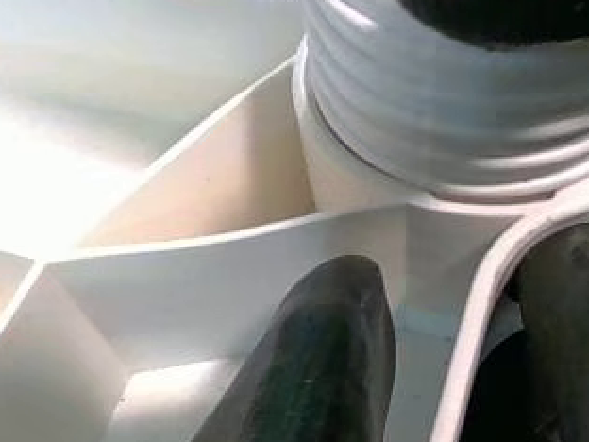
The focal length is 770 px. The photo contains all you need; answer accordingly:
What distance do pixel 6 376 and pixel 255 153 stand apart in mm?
51

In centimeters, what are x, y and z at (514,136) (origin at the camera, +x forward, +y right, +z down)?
(8.5, 2.5, -1.0)

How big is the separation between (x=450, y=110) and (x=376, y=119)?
0.034ft

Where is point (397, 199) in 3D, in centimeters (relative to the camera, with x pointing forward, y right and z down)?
(9.8, 1.3, -0.3)

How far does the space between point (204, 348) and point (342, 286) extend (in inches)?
2.17

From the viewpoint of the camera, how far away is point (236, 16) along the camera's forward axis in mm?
143

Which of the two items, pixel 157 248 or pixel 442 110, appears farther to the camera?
pixel 157 248

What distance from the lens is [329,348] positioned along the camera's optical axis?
7.2 cm

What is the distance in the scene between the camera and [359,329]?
0.08m

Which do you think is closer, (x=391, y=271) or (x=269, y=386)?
(x=269, y=386)

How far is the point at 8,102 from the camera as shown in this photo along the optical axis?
0.639ft

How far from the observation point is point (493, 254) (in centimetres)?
9.3

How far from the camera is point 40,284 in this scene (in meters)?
0.12

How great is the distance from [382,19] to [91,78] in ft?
0.40

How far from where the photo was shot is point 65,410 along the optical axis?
12.8 centimetres

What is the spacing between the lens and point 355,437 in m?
0.07

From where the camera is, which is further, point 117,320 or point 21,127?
point 21,127

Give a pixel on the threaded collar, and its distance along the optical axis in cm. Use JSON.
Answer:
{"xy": [472, 116], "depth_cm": 8.4}
